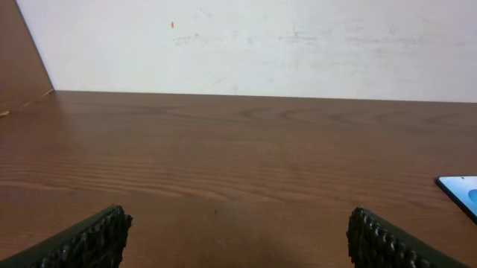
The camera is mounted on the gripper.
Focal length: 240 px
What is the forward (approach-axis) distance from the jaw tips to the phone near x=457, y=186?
0.194 m

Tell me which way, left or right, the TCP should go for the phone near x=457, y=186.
Right

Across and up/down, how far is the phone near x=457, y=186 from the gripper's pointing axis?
0.298 m to the right; 0.137 m down

